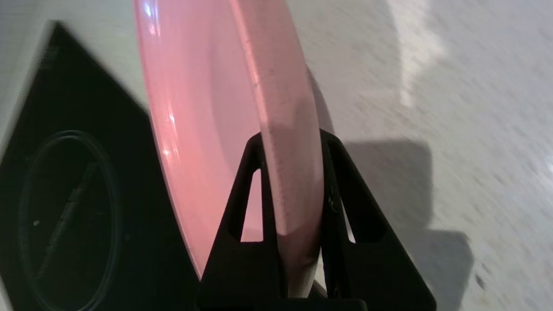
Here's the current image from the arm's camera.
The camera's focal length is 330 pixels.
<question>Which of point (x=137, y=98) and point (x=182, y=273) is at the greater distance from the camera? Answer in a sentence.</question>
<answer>Given point (x=137, y=98) and point (x=182, y=273), the farther one from the lens is point (x=137, y=98).</answer>
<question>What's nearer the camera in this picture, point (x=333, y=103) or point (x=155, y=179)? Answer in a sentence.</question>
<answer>Of point (x=333, y=103) and point (x=155, y=179), the lower depth value goes to point (x=333, y=103).</answer>
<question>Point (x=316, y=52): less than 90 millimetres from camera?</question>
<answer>no</answer>
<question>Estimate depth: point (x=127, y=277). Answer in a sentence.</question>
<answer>In this image, the depth of point (x=127, y=277) is roughly 316 millimetres.</answer>
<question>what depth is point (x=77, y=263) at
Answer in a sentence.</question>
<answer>The range from the camera to point (x=77, y=263) is 366 millimetres.</answer>
